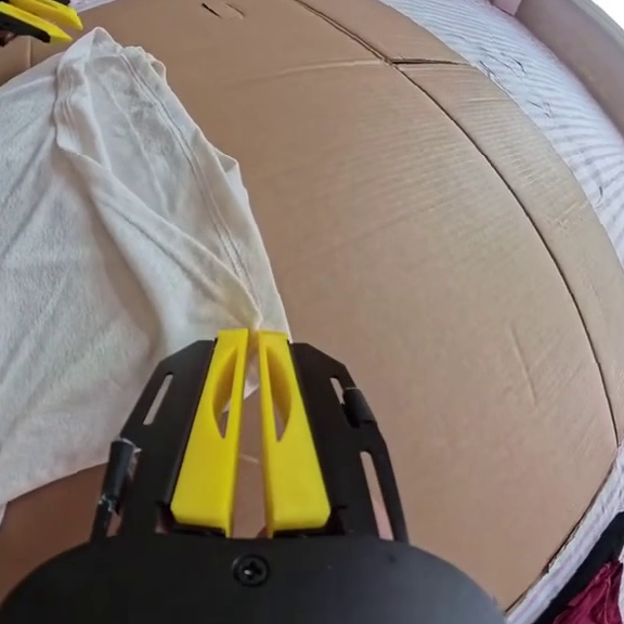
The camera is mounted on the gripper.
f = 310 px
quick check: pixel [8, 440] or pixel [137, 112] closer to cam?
Pixel [8, 440]

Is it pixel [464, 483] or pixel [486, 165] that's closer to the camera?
Pixel [464, 483]

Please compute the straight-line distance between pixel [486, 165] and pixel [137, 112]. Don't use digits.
Fifty-seven centimetres

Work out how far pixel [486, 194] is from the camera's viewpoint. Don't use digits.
Forty-five centimetres

